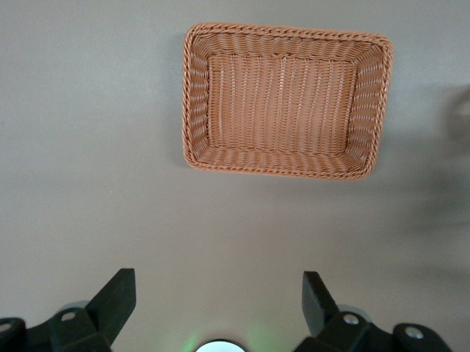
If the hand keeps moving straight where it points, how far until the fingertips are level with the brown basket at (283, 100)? roughly 39 cm
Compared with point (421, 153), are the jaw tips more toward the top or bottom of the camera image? bottom
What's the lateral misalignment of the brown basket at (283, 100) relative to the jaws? right: 10 cm
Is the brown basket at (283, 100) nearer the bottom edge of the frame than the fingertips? no
